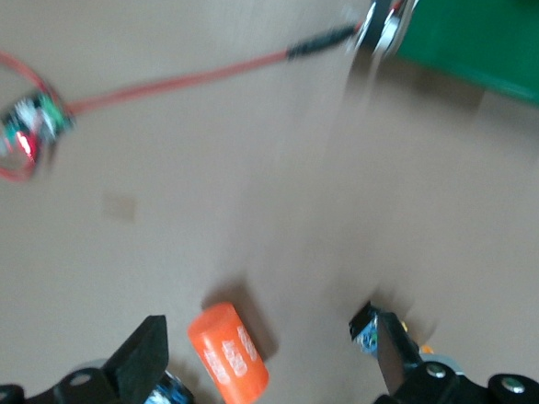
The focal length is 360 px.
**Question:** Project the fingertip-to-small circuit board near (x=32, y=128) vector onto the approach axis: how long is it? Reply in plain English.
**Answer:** 5.4 inches or so.

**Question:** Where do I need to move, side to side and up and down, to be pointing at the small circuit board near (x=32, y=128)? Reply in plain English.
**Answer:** Roughly 8.3 inches to the left and 3.9 inches up.

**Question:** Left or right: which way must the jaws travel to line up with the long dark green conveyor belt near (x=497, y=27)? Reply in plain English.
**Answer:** It's right for the long dark green conveyor belt near (x=497, y=27).

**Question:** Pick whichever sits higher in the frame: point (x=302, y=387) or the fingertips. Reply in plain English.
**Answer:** The fingertips are higher in the frame.

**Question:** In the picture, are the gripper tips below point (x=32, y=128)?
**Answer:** Yes.

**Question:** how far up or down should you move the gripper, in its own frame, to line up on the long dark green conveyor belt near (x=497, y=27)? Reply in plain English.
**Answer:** It's 6.3 inches up.

